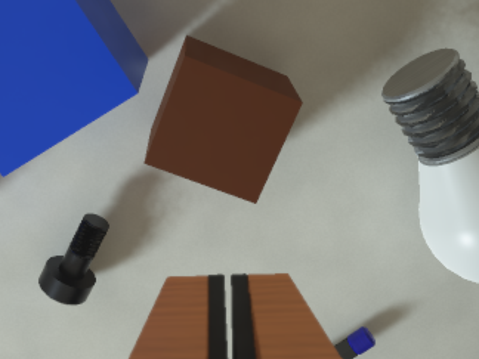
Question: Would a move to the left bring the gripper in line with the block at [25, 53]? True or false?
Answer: true

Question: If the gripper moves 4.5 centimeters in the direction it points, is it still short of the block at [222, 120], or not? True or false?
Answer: true

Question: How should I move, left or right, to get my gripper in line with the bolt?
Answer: Left.

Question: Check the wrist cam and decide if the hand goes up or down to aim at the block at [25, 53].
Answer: It's up.

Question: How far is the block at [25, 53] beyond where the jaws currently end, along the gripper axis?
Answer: 9.1 centimeters or so.

